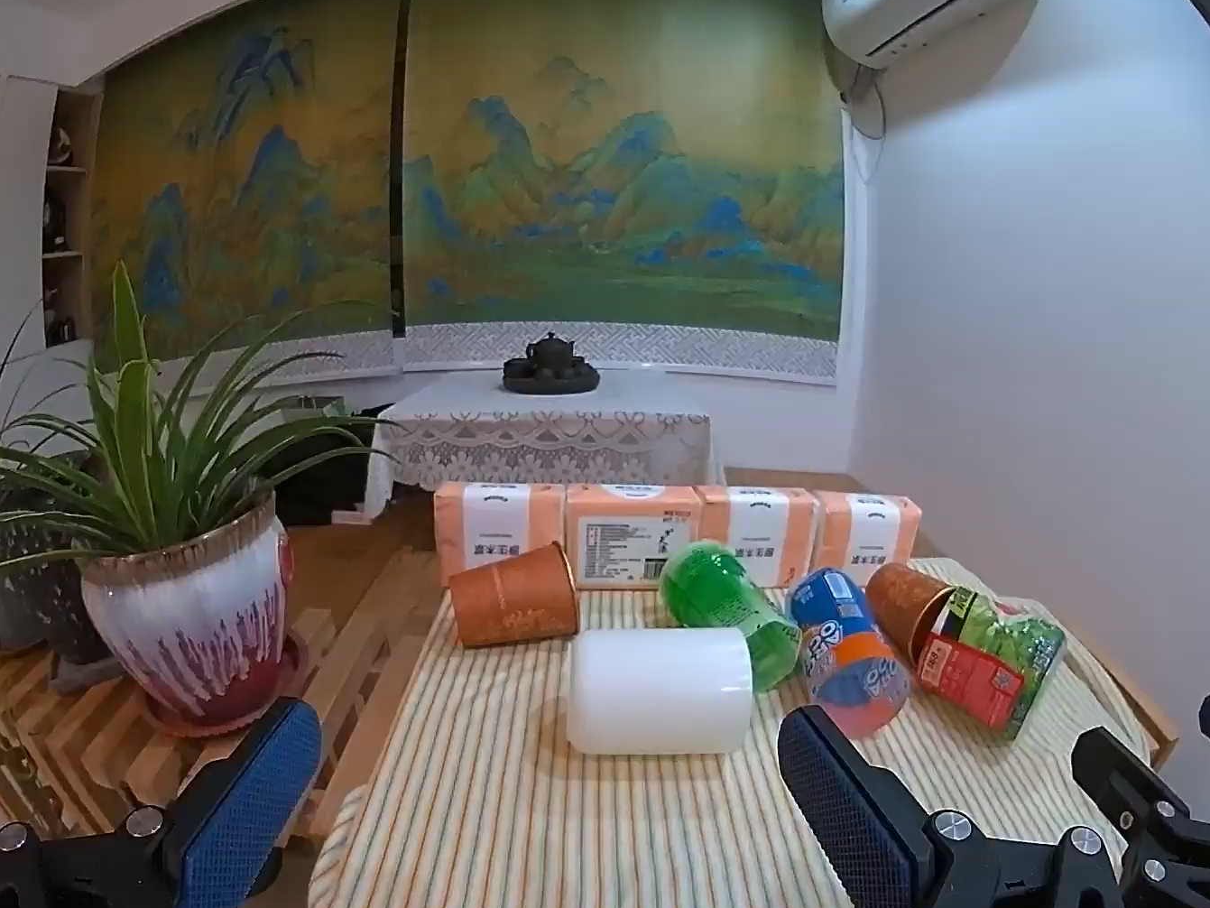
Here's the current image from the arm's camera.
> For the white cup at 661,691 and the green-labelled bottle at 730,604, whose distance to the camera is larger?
the green-labelled bottle
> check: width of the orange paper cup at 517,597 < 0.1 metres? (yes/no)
yes
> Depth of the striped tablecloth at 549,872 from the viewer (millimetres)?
233 millimetres
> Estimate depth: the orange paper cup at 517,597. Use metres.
0.382 metres
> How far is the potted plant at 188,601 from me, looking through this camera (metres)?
0.271 metres
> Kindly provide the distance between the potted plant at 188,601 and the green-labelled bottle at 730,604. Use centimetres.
34.0 centimetres
